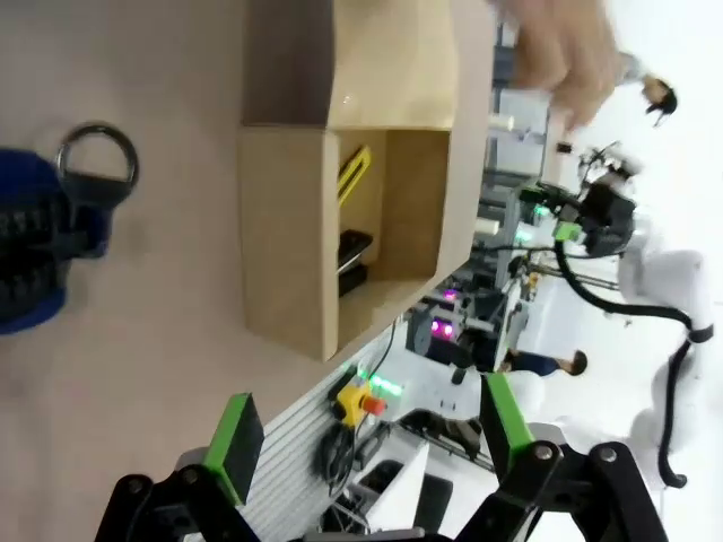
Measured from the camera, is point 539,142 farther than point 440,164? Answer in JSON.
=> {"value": true}
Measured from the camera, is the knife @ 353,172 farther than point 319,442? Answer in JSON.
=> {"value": false}
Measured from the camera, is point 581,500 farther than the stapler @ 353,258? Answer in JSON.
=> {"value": false}
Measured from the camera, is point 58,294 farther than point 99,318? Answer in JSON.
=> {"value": false}
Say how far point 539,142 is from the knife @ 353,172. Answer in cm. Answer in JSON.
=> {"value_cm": 194.3}
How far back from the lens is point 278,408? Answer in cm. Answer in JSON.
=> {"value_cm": 43.2}
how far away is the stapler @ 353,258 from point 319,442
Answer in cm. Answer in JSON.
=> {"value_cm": 54.1}
